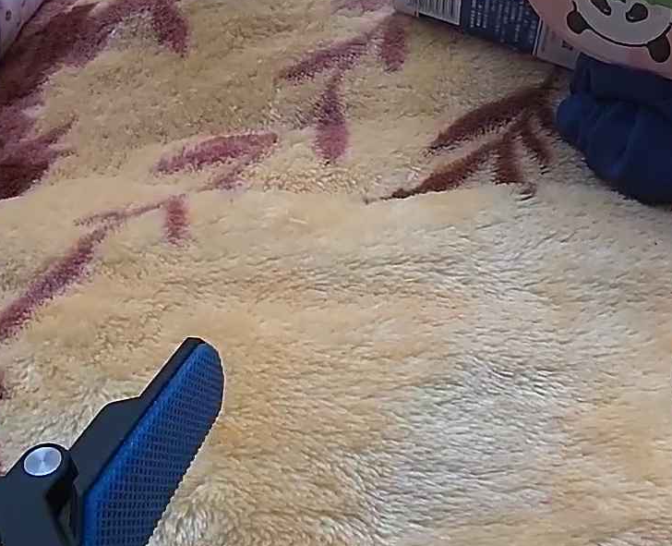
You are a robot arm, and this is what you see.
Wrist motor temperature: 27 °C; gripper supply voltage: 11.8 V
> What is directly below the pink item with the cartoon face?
Dark blue fabric
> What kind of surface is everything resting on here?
A fluffy, plush blanket
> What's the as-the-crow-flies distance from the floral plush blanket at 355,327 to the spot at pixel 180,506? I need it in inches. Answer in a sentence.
The distance separating the floral plush blanket at 355,327 and the spot at pixel 180,506 is roughly 3.2 in.
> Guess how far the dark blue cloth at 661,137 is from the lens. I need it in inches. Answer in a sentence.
The camera is separated from the dark blue cloth at 661,137 by 7.3 in.
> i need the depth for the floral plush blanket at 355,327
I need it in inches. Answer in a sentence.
Looking through the camera, the floral plush blanket at 355,327 is about 7.2 in away.
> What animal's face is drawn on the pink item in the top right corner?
A panda
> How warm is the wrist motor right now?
27 °C
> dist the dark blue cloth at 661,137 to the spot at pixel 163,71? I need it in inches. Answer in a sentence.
Between the dark blue cloth at 661,137 and the spot at pixel 163,71, the distance is 10.4 in.
